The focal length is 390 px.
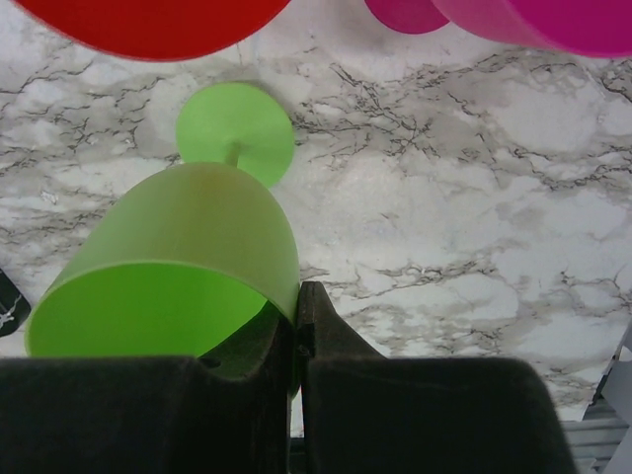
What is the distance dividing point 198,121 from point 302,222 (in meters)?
0.101

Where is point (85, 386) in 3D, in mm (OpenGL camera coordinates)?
(-20, -12, -32)

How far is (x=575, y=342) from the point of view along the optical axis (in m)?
0.376

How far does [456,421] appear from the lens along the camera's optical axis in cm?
3.1

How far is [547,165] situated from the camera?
28.7 cm

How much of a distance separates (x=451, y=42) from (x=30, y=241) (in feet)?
1.064

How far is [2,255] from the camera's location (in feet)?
0.938

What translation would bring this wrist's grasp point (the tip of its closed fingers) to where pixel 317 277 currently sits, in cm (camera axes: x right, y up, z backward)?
(0.7, -1.4, -16.8)

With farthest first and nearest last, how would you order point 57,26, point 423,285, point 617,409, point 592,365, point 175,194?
1. point 617,409
2. point 592,365
3. point 423,285
4. point 175,194
5. point 57,26

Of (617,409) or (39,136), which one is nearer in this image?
(39,136)

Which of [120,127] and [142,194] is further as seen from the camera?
[120,127]

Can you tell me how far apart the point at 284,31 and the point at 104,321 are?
0.629 ft

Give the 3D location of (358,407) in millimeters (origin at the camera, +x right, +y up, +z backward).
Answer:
(3, -14, -32)

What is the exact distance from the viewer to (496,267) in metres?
0.326

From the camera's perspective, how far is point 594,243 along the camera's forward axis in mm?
324

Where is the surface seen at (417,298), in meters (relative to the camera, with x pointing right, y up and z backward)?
(0.086, -0.052, -0.335)

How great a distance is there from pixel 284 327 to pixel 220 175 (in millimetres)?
63

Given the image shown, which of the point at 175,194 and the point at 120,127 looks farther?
the point at 120,127

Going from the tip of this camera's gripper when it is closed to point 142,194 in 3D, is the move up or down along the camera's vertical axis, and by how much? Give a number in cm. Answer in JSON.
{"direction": "up", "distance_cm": 3.3}

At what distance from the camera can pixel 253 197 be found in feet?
0.441

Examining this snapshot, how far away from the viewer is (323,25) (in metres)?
0.233

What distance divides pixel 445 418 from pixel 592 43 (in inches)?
4.25

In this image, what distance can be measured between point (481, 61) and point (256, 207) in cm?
20.3

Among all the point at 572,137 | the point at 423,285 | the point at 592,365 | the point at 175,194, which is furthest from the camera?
the point at 592,365

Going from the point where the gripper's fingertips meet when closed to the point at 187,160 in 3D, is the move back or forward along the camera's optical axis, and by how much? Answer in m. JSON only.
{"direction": "forward", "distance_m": 0.105}

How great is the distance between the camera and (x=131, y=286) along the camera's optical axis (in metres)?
0.144

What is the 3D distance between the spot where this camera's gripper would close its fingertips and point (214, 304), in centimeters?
3.9
